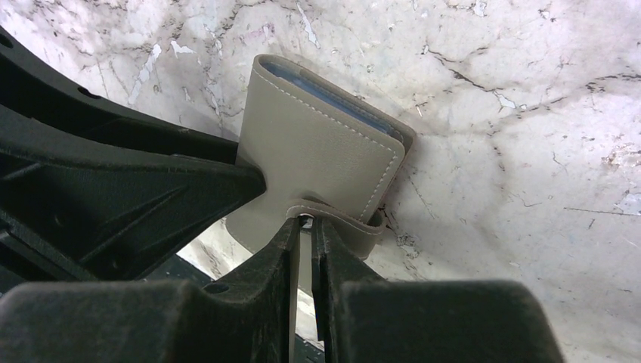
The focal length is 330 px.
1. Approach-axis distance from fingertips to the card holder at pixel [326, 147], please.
0.015 metres.
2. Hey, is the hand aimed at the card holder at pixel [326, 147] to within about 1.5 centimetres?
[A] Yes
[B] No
B
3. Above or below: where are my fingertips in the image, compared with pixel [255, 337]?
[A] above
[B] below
A
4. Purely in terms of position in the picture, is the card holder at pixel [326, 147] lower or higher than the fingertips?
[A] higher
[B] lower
A
